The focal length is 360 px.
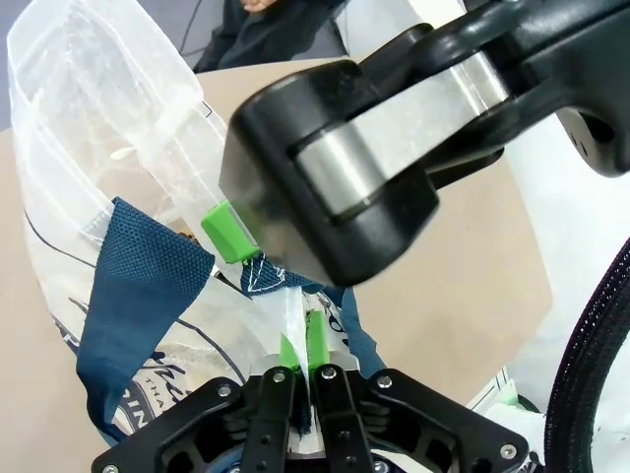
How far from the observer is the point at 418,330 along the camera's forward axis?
481 millimetres

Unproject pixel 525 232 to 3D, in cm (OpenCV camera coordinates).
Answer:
(43.5, -1.9, 64.9)

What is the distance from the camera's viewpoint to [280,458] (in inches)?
2.84

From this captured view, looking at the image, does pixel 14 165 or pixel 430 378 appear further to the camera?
pixel 430 378

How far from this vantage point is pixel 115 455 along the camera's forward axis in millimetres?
70

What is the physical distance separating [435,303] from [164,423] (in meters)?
0.48

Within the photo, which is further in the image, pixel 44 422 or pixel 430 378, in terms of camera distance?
pixel 430 378

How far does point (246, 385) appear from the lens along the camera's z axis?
0.10 m

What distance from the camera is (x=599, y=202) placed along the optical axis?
0.70 m

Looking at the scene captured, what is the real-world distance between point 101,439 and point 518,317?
2.234 ft

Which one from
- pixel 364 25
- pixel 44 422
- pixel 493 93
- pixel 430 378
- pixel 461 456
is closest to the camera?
pixel 493 93

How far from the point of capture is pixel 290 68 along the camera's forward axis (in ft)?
1.59

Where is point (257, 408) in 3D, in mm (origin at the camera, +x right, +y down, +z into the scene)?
(-17, 49, 95)

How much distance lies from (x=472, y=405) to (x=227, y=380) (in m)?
0.74

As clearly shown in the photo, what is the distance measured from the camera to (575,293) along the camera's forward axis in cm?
82.8

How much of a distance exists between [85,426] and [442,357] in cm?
47.8

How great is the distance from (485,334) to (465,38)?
59.1 centimetres

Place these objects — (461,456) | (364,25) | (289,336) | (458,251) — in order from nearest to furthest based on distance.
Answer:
(461,456) → (289,336) → (458,251) → (364,25)

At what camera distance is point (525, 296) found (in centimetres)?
60.9

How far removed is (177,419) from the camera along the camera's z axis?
8.6cm

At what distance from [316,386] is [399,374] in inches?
1.01

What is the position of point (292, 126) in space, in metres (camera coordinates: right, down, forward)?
(-0.003, -0.015, 0.045)

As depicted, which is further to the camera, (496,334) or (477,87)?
(496,334)
